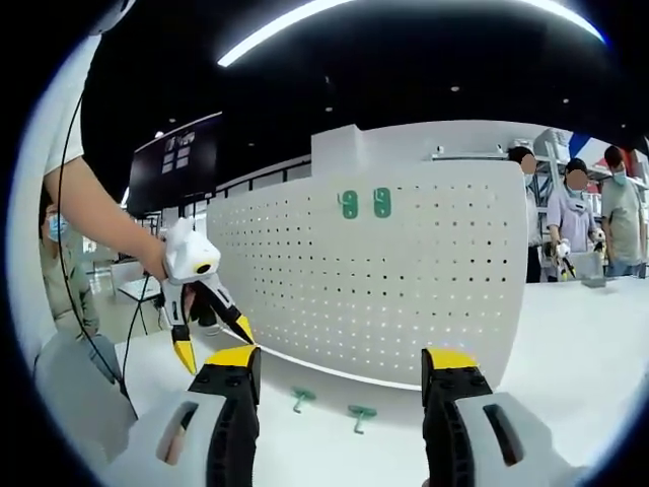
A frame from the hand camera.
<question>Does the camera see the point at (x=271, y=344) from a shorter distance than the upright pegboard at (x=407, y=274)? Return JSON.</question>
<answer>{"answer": false}</answer>
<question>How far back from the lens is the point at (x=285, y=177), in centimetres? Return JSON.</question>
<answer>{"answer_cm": 399.0}</answer>
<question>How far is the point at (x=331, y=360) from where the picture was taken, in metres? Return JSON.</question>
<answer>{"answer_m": 0.373}</answer>
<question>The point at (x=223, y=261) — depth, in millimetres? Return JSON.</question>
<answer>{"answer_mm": 502}</answer>
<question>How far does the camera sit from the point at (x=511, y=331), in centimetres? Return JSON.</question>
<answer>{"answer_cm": 22.5}</answer>
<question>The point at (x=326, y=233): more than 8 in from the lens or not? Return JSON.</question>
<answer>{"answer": true}</answer>
